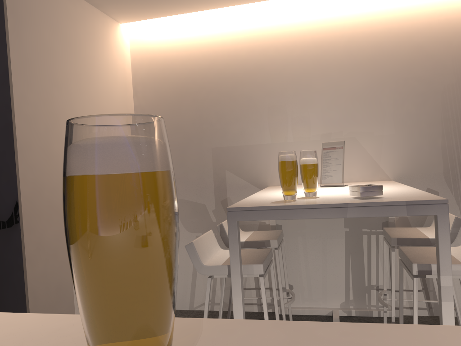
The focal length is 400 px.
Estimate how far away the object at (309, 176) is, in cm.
223.7
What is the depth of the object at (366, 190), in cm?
202.0
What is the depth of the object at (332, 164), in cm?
294.9
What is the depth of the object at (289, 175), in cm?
213.1
